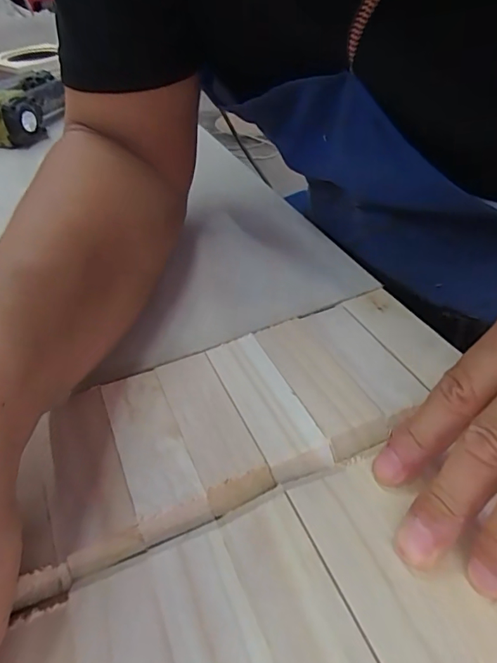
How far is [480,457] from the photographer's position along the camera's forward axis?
16.6 cm

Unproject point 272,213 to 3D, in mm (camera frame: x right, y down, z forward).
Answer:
(20, -98, 398)

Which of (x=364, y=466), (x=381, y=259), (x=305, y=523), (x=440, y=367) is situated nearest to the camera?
(x=305, y=523)

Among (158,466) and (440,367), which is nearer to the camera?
(158,466)

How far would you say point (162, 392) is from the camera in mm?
250

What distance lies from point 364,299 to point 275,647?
197mm

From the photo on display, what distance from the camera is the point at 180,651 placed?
6.38 inches

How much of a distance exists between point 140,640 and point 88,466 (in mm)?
79

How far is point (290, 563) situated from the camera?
0.583 ft

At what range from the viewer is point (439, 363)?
0.815ft

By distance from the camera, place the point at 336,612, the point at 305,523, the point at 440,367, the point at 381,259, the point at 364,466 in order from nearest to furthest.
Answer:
the point at 336,612 → the point at 305,523 → the point at 364,466 → the point at 440,367 → the point at 381,259

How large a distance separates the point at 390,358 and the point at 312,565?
0.389 feet

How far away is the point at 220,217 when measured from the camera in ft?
1.284

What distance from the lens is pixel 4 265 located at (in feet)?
0.661

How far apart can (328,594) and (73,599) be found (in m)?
0.092

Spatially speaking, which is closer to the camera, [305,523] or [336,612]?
[336,612]

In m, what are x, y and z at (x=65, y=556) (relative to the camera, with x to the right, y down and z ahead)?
(-0.072, 0.089, 0.188)

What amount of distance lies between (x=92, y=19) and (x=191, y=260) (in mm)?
156

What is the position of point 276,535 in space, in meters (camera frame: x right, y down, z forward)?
(0.011, 0.079, 0.186)

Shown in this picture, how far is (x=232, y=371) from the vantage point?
0.258 metres

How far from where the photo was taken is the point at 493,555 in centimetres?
15.7

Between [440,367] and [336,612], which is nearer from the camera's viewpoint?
[336,612]
